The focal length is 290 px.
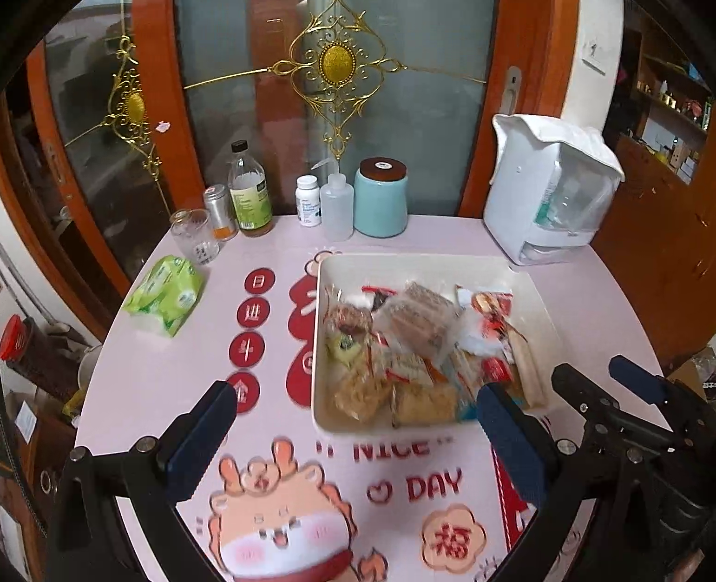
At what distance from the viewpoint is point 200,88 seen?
38.7 cm

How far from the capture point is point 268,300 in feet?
1.462

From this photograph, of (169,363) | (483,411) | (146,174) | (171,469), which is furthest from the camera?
(146,174)

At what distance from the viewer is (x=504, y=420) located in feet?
0.274

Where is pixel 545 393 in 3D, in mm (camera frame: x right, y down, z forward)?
(255, 135, 308)

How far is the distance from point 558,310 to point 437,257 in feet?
0.948

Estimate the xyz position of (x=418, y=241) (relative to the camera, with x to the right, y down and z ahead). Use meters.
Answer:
(0.121, -0.098, 0.557)

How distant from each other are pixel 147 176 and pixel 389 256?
634mm

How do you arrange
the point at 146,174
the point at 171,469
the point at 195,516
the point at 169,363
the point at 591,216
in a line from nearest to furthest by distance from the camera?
1. the point at 171,469
2. the point at 195,516
3. the point at 169,363
4. the point at 591,216
5. the point at 146,174

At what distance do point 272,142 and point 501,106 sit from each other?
48.0 cm

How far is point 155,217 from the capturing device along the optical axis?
0.623m

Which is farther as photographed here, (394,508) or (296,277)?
(296,277)

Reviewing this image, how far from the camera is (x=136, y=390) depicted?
0.319 metres

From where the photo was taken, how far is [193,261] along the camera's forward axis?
49.0 centimetres

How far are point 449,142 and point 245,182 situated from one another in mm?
423

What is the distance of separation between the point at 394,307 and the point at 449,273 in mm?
117

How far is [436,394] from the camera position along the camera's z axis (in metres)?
0.307

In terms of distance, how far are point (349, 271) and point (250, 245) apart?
9.73 inches

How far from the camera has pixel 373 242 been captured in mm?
551

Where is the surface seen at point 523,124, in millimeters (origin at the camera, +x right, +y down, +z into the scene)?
(284, -288, 368)

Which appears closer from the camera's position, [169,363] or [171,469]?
[171,469]

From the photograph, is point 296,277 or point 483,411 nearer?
point 483,411

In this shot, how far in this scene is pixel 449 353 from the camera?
1.102 ft
